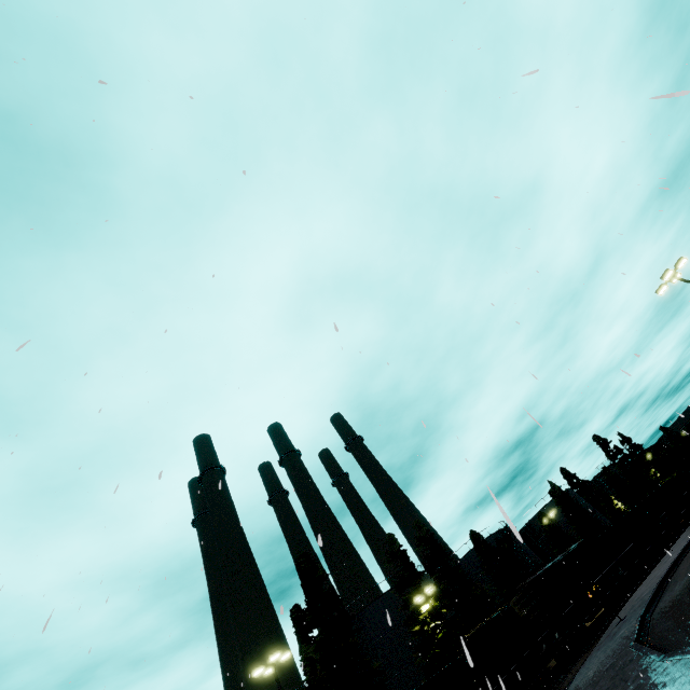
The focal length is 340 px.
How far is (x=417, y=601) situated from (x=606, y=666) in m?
20.2

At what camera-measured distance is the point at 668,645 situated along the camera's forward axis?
1299 centimetres

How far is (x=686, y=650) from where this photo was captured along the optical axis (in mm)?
10016

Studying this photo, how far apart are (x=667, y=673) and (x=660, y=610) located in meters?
13.0

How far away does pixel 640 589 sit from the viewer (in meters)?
27.5

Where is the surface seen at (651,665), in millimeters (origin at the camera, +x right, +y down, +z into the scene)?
(10141, 10604, 11406)

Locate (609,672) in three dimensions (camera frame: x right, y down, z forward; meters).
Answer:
(11.50, 14.21, 14.98)

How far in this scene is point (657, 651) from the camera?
12023mm

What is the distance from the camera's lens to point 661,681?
968cm

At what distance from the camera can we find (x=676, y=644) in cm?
1244

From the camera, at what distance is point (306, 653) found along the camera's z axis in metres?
33.1

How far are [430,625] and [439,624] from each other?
2.43 m

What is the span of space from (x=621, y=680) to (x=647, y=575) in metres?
29.2

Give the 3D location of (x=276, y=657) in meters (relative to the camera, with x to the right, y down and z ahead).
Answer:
(-4.23, 19.30, 21.33)

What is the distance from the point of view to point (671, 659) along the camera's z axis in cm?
1041

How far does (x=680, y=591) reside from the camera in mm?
18641
